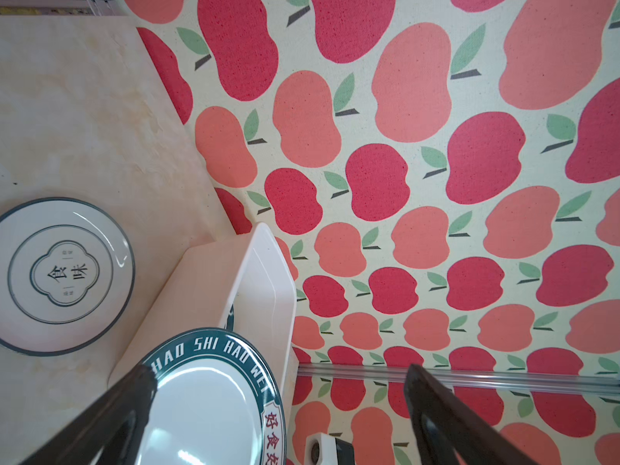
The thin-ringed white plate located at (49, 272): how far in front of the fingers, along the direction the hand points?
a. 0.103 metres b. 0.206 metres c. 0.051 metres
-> b.
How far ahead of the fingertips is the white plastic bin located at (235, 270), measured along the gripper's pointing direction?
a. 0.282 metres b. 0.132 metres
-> a.
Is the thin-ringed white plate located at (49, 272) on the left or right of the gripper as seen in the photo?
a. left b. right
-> a.
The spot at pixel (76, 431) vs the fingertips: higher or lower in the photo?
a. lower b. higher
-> a.
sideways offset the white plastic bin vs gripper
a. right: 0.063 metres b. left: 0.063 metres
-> b.
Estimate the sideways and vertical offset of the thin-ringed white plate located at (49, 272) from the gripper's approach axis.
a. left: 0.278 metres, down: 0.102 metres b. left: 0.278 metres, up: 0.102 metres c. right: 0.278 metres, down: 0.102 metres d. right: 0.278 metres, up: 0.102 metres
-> a.
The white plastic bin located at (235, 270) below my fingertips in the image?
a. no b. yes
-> a.
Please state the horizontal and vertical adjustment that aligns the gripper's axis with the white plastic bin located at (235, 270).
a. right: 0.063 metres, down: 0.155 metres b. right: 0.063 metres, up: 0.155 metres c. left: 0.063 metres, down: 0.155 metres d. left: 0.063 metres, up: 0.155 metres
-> c.
